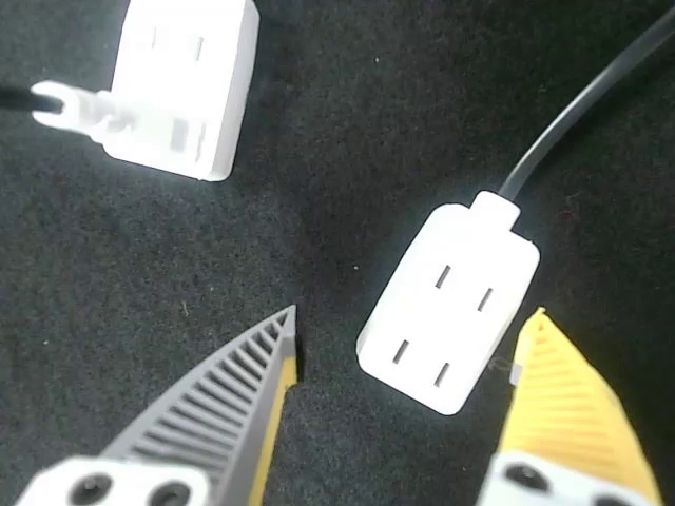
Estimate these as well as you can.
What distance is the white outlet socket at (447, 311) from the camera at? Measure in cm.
About 11.8 cm.
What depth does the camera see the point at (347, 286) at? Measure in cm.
About 14.2 cm.
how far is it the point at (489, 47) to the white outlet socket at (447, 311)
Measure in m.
About 0.075 m.
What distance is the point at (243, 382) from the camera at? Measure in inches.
About 4.0 in.
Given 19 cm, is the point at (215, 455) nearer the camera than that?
Yes.
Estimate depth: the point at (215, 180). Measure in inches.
About 5.4 in.
